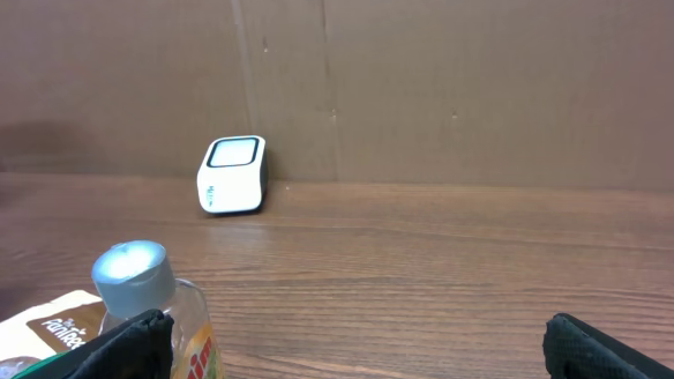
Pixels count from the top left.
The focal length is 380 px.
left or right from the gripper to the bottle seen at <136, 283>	left
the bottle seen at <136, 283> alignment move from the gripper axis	10.3 cm left, 3.4 cm down
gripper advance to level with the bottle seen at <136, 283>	6.2 cm
